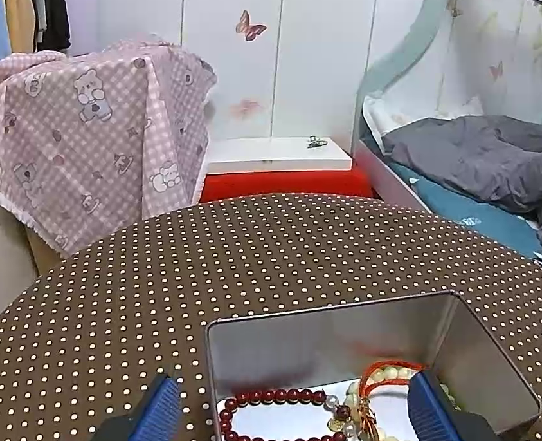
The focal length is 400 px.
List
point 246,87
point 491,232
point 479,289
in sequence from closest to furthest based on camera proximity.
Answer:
point 479,289 < point 491,232 < point 246,87

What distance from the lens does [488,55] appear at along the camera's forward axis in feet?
5.284

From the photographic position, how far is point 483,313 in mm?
285

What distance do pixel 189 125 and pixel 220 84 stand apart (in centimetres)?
37.4

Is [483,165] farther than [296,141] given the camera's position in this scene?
No

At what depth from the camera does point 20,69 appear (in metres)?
0.859

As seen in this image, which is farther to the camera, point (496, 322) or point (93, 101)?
point (93, 101)

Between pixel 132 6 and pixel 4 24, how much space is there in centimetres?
60.7

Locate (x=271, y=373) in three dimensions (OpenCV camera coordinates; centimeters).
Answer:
(0.0, 8.3, 20.6)

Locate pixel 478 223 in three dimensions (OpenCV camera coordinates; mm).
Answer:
(584, -6, 1020)

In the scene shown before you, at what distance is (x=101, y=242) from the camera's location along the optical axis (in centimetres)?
36.2

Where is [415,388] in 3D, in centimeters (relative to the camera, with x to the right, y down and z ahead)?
(4.0, 4.5, 9.7)

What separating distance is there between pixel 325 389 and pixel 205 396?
7.2 centimetres

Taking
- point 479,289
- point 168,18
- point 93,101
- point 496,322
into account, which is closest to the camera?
point 496,322

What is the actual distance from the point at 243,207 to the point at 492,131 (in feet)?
4.445

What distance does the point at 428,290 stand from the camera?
1.025ft

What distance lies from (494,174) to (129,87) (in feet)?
3.524

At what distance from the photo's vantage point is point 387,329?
208 millimetres

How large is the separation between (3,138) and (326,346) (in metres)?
0.972

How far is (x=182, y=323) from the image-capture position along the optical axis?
0.271 meters

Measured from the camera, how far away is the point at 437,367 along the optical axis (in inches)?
8.69

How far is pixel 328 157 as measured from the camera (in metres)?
1.486
